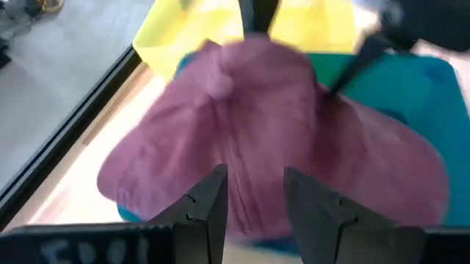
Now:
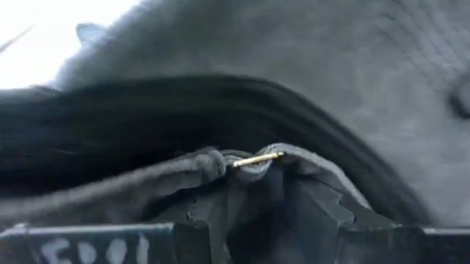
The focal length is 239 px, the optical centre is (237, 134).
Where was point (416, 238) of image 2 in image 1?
on the gripper
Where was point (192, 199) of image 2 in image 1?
on the gripper
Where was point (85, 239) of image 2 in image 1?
on the gripper
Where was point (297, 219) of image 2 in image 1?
on the gripper
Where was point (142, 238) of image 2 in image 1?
on the gripper
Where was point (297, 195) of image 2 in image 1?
on the gripper
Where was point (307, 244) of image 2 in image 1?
on the gripper
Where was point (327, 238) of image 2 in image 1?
on the gripper
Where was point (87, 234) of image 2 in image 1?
on the gripper
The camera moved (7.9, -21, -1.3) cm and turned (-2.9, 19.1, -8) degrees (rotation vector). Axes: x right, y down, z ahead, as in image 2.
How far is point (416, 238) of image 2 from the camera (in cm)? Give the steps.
Same point in image 1: it moves with the camera, so can't triangulate
Estimated depth ≈ 3.9 cm
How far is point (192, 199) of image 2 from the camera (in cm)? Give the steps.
Same point in image 1: it moves with the camera, so can't triangulate
Estimated depth ≈ 7.2 cm
